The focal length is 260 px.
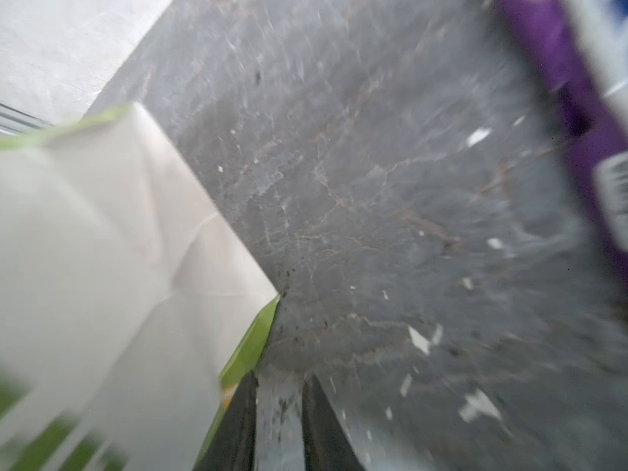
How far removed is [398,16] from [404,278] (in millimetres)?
117

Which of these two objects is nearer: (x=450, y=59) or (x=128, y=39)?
(x=450, y=59)

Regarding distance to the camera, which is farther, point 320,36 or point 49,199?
point 320,36

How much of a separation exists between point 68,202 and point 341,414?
0.412ft

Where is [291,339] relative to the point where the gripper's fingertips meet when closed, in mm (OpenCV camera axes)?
(1, 0, 43)

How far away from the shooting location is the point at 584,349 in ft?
0.29

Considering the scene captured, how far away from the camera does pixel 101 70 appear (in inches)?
14.87

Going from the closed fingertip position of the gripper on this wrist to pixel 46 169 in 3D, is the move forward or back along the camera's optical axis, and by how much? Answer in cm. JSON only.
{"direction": "back", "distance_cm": 3.3}

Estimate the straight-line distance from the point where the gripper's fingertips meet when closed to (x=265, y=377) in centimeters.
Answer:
5.4

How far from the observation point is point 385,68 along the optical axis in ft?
0.44

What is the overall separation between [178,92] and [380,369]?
0.27m

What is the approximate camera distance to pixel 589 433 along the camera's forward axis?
85mm

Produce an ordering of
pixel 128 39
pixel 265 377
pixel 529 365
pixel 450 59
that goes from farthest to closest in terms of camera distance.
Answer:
pixel 128 39 → pixel 265 377 → pixel 450 59 → pixel 529 365

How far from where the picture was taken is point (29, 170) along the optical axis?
5.7cm

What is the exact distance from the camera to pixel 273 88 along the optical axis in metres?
0.17

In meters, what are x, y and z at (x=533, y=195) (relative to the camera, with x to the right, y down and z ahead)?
(0.072, -0.013, 0.099)

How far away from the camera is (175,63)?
0.831ft

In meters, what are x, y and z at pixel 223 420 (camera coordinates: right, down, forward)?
(-0.025, 0.047, 0.069)

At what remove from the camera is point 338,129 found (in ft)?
0.47

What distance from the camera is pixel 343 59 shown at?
147 mm

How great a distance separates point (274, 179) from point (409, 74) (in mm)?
83

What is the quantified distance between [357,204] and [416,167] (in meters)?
0.03

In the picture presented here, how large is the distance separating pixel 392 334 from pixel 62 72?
1.906ft

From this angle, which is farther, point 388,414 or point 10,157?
point 388,414

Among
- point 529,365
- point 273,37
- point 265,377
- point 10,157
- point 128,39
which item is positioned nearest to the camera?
point 10,157

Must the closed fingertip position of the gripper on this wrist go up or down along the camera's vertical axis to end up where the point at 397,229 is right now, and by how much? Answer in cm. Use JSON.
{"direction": "up", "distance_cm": 5.3}

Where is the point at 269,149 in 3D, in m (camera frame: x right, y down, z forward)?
(-0.029, -0.051, 0.165)
